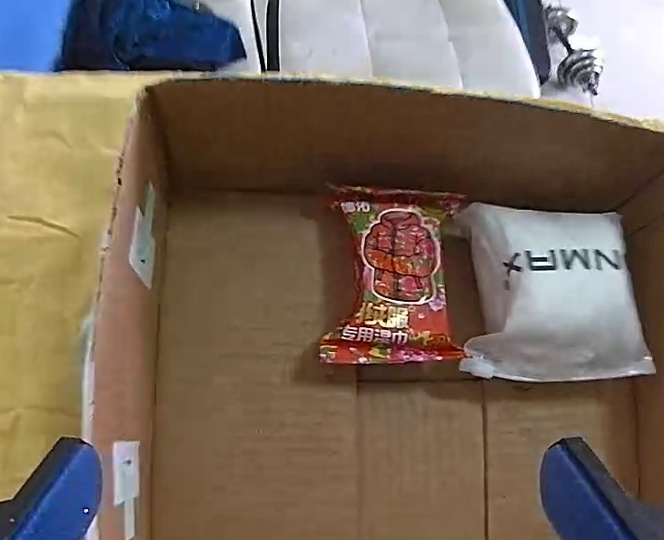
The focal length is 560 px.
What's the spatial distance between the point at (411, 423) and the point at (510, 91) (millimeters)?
634
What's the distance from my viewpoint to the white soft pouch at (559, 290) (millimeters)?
290
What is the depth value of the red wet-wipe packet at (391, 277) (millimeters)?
304
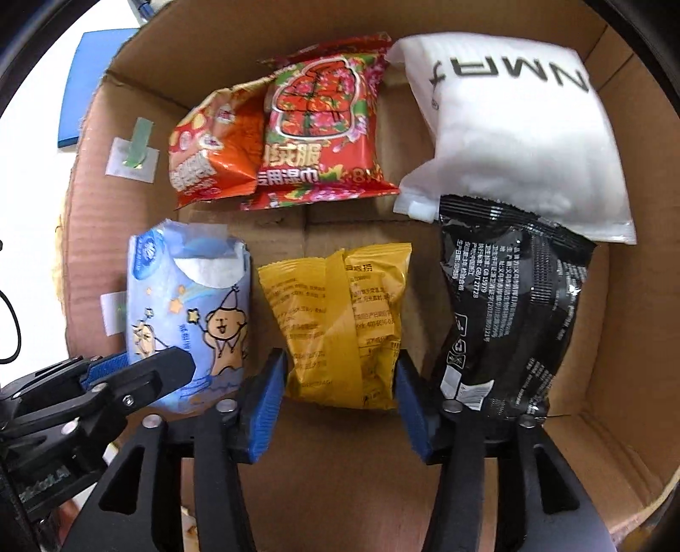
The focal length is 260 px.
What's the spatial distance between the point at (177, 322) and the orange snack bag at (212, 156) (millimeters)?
75
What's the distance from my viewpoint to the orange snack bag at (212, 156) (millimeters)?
83
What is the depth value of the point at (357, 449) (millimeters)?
121
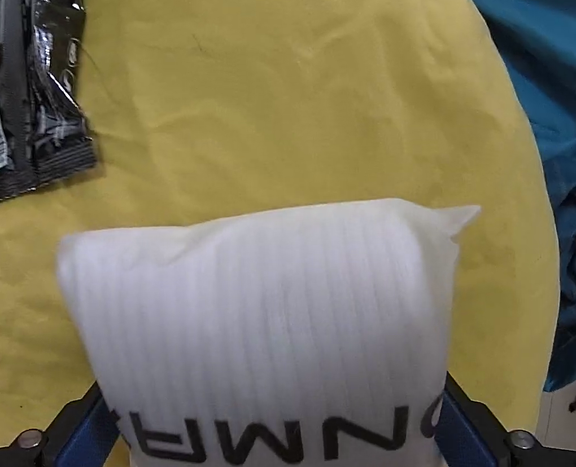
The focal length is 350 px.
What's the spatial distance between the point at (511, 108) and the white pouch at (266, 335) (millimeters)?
118
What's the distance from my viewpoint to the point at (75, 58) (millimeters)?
97
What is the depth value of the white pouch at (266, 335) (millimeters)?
73
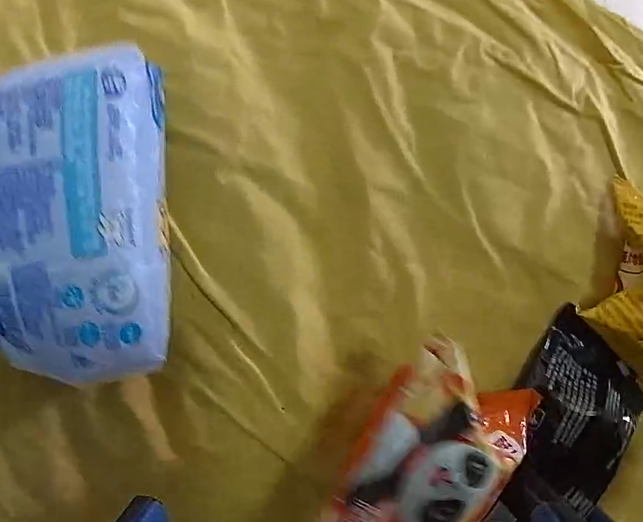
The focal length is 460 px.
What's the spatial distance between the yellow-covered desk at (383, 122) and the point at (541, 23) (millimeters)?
105
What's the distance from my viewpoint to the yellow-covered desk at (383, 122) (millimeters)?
162
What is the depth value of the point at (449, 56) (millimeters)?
167
